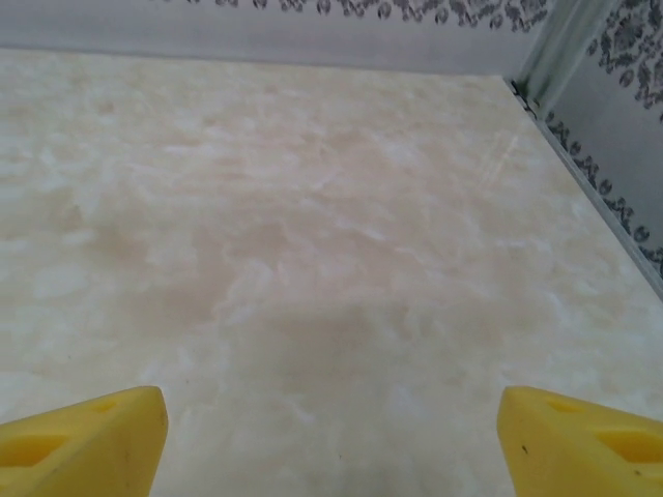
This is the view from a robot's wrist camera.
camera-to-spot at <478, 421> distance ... 206 millimetres
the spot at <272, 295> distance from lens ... 238 millimetres
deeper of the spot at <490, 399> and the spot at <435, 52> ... the spot at <435, 52>
